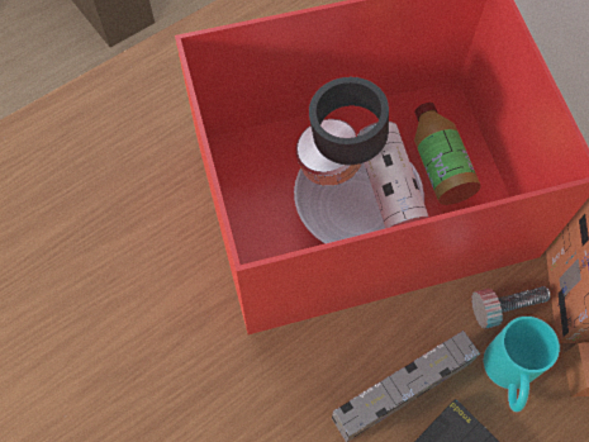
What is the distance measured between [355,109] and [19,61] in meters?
1.41

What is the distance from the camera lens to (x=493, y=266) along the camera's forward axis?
0.94 m

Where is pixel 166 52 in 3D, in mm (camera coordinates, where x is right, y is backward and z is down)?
(-192, -1104, -253)

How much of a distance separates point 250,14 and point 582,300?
0.65m

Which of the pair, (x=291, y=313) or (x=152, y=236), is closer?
(x=291, y=313)

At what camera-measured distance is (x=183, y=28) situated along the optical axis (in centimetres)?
112.3

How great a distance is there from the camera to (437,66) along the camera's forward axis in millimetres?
1033

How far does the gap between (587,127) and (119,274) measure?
2.987 ft

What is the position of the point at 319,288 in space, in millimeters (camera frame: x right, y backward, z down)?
(29, -832, 77)

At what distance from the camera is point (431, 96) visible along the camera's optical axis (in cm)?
107.0

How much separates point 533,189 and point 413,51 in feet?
0.81

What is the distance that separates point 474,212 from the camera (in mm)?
751

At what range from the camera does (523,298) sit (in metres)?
0.91

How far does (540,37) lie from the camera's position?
1330 mm

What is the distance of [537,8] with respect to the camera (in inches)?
50.94

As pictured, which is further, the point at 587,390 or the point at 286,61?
the point at 286,61

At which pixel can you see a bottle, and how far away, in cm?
(445, 157), 96.0 cm
